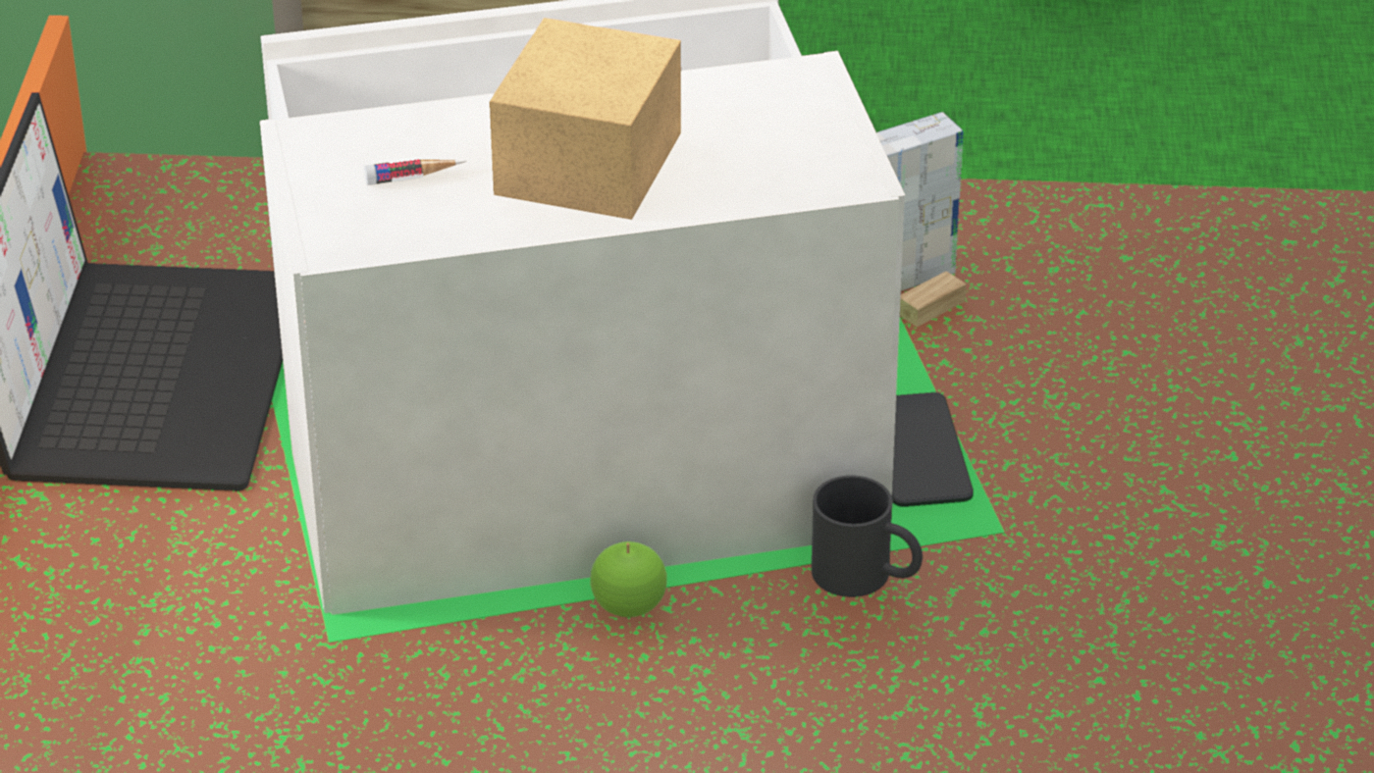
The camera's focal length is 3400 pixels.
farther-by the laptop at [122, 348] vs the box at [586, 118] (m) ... 0.51
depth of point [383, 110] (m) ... 3.01
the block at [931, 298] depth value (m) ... 3.38
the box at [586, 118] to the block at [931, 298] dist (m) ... 0.66
